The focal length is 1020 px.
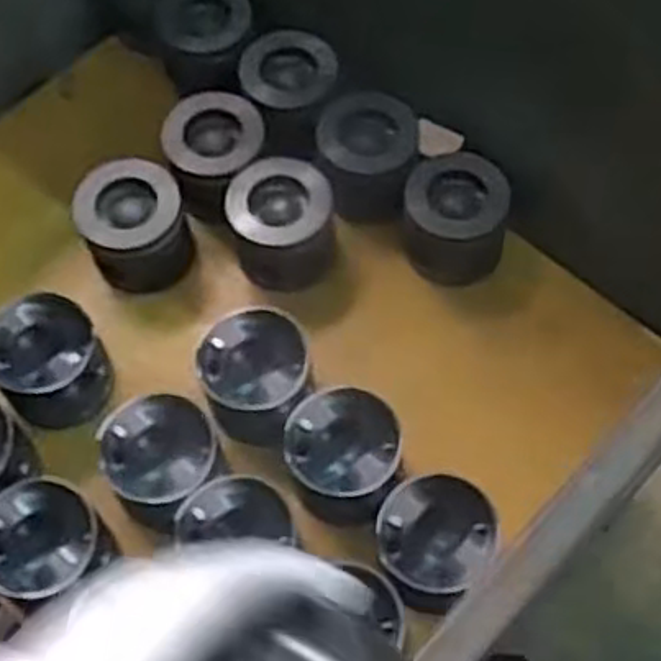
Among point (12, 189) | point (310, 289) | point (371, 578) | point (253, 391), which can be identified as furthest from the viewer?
point (12, 189)

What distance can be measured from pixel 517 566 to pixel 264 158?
570mm

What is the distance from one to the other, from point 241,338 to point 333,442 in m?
0.11

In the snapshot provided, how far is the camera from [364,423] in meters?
0.80

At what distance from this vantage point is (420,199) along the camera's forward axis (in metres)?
0.87

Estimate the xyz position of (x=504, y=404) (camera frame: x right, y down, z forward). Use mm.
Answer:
(150, 64, 877)

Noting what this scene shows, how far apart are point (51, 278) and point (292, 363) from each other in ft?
0.79

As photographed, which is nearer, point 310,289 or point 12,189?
point 310,289

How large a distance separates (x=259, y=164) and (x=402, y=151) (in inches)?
4.89

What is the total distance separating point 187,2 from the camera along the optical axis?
99.9 cm

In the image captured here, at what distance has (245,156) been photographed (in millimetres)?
922

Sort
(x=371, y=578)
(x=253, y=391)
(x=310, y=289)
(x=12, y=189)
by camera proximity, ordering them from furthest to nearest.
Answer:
1. (x=12, y=189)
2. (x=310, y=289)
3. (x=253, y=391)
4. (x=371, y=578)

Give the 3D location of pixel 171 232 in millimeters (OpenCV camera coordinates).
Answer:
(-137, -85, 907)

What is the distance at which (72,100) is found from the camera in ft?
3.46

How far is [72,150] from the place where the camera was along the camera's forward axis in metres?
1.04

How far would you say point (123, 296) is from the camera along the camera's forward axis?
0.93 m

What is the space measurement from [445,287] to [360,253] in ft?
0.27

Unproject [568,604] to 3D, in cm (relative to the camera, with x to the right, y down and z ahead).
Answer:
(25.6, 29.5, 107.6)

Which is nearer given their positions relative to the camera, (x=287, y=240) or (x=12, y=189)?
(x=287, y=240)

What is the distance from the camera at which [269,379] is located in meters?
0.82

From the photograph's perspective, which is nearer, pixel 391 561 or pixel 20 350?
pixel 391 561

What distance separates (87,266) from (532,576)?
0.61 metres

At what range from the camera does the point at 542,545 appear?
411 mm
